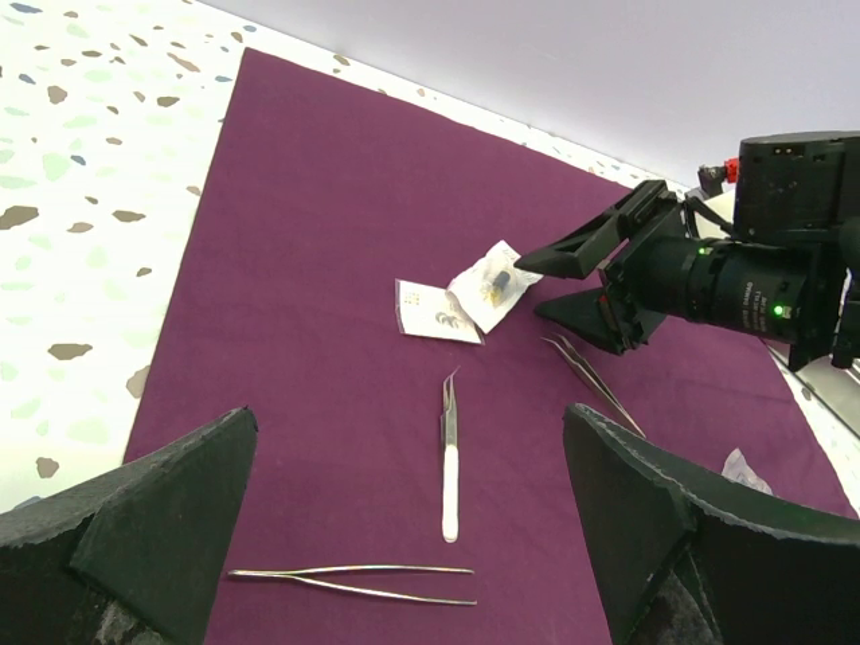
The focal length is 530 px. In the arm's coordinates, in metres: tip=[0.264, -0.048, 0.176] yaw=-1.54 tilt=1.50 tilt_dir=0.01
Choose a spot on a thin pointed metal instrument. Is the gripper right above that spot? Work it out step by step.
Thin pointed metal instrument: pixel (303, 574)
Going straight down, the gripper lands at: (291, 554)
Error right in the image ≈ 0.008 m
Error up in the image ≈ -0.009 m
Image right, in the arm's axes = (cos(yaw), sin(yaw)) = (cos(-1.54), sin(-1.54)) = (0.031, -1.000)
Image up, in the arm's axes = (-sin(yaw), cos(yaw)) = (1.000, 0.031)
Move = error right * image right + error up * image up = 0.008 * (0.031, -1.000) + (-0.009) * (1.000, 0.031) = (-0.009, -0.008) m
Goal = tip + move = (0.264, -0.048) + (-0.009, -0.008) = (0.255, -0.056) m
Length of the move = sqrt((-0.009)^2 + (-0.008)^2) = 0.012 m
Lined up (within 0.02 m)? 0.012 < 0.02, so yes
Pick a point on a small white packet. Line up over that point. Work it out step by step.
Small white packet: pixel (488, 289)
Going straight down, the gripper lands at: (291, 554)
Error right in the image ≈ 0.127 m
Error up in the image ≈ 0.223 m
Image right, in the arm's axes = (cos(yaw), sin(yaw)) = (cos(-1.54), sin(-1.54)) = (0.031, -1.000)
Image up, in the arm's axes = (-sin(yaw), cos(yaw)) = (1.000, 0.031)
Move = error right * image right + error up * image up = 0.127 * (0.031, -1.000) + 0.223 * (1.000, 0.031) = (0.227, -0.120) m
Goal = tip + move = (0.264, -0.048) + (0.227, -0.120) = (0.491, -0.168) m
Length of the move = sqrt(0.227^2 + (-0.120)^2) = 0.257 m
Lined up to begin with (within 0.02 m)? 0.257 >= 0.02, so no
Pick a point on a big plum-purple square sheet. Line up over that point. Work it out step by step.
Big plum-purple square sheet: pixel (344, 188)
Going straight down, the gripper lands at: (291, 554)
Error right in the image ≈ -0.004 m
Error up in the image ≈ 0.295 m
Image right, in the arm's axes = (cos(yaw), sin(yaw)) = (cos(-1.54), sin(-1.54)) = (0.031, -1.000)
Image up, in the arm's axes = (-sin(yaw), cos(yaw)) = (1.000, 0.031)
Move = error right * image right + error up * image up = -0.004 * (0.031, -1.000) + 0.295 * (1.000, 0.031) = (0.295, 0.013) m
Goal = tip + move = (0.264, -0.048) + (0.295, 0.013) = (0.559, -0.035) m
Length of the move = sqrt(0.295^2 + 0.013^2) = 0.295 m
Lined up to begin with (within 0.02 m)? 0.295 >= 0.02, so no
